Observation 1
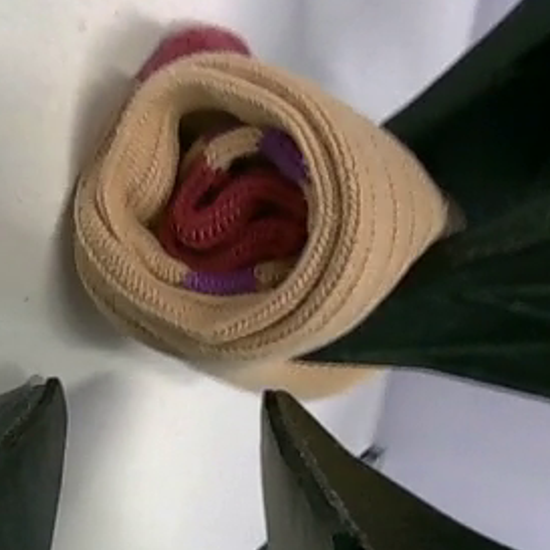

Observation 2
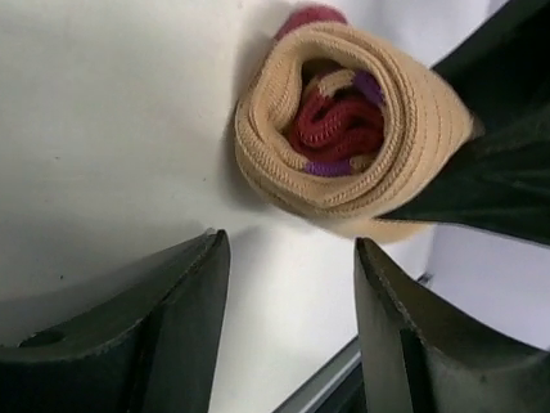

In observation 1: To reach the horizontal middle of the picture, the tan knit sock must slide left.
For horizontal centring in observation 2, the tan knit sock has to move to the left.
